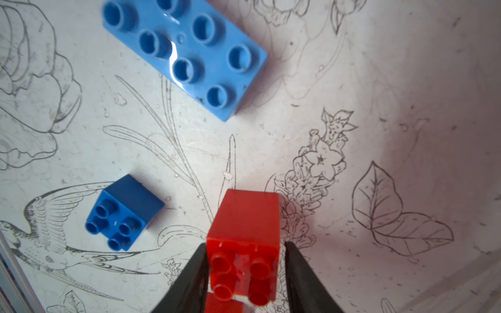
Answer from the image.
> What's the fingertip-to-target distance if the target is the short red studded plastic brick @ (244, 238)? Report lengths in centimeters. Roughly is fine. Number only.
2
